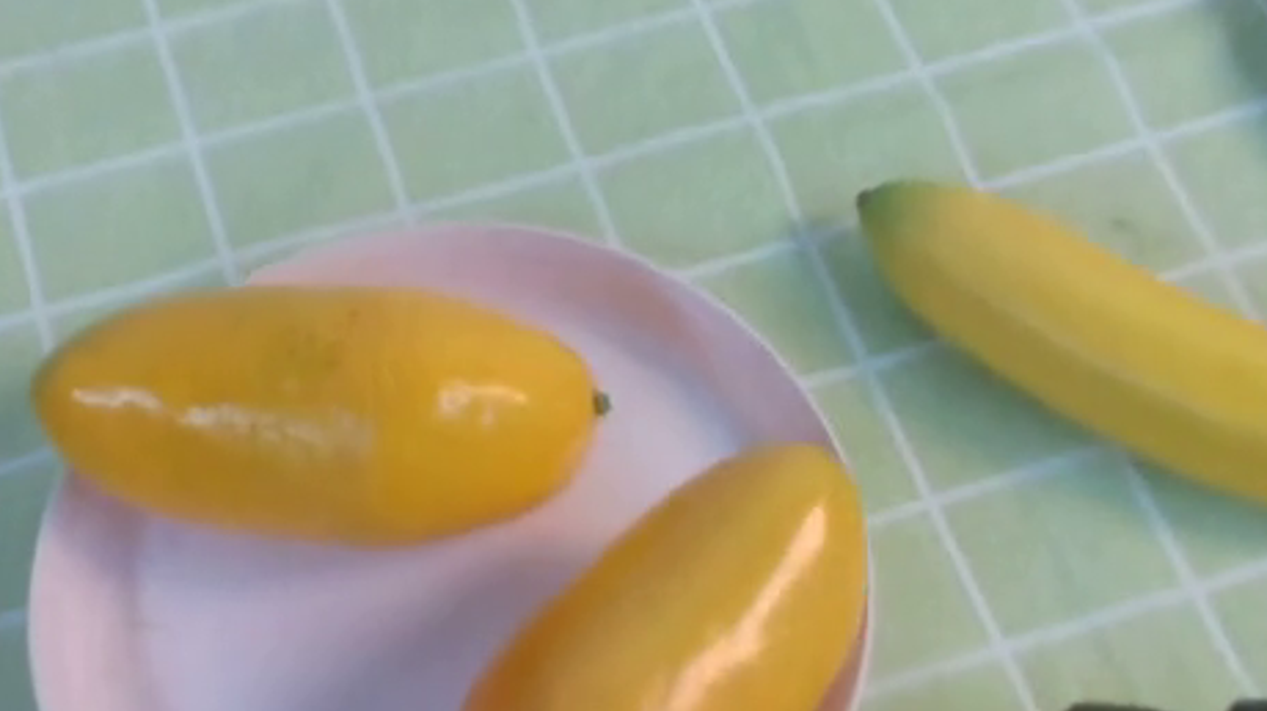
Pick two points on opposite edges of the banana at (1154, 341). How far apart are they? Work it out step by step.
Real span: about 3.7 cm
Opposite edges: (1116, 441), (1176, 287)
Span in pixels = sqrt((1176 - 1116)^2 + (441 - 287)^2) = 165 px
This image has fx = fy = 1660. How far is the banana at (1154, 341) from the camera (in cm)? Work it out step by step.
Distance from the camera = focal length * real span / span in pixels = 1660 * 3.7 / 165 = 37.2 cm
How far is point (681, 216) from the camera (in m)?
0.436
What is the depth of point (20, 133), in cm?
45.3
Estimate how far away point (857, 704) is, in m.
0.355
